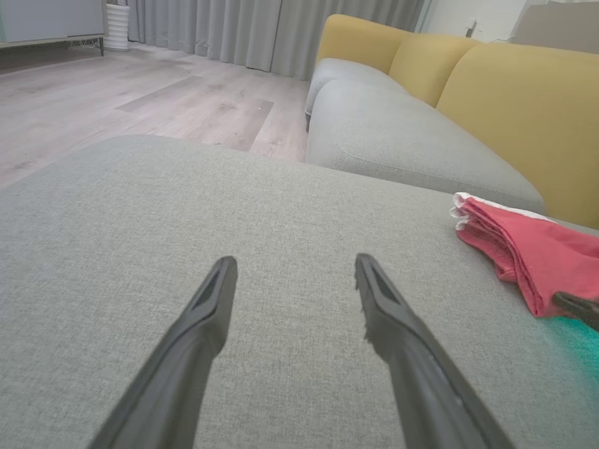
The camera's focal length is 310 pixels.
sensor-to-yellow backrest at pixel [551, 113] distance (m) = 0.85
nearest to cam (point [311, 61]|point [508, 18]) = point [508, 18]
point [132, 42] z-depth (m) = 3.52
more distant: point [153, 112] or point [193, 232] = point [153, 112]
